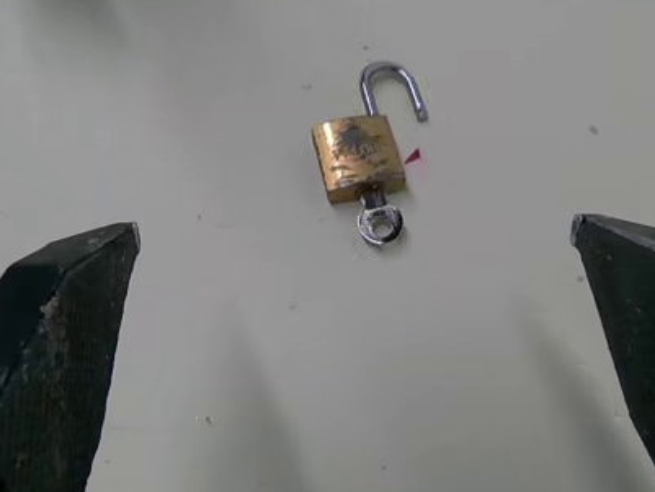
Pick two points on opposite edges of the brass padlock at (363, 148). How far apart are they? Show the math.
Physical size ≈ 2.5 cm
Edges: (314, 138), (400, 157)
Size in pixels = sqrt((400 - 314)^2 + (157 - 138)^2) = 88 px
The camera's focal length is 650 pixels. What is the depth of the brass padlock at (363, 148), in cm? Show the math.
Depth = focal length * physical size / size in pixels = 650 * 2.5 / 88 = 18.5 cm
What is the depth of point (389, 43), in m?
0.210
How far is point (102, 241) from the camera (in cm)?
9.0
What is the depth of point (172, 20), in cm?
21.9
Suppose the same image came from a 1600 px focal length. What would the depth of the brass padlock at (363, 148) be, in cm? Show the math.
Depth = focal length * physical size / size in pixels = 1600 * 2.5 / 88 = 45.5 cm
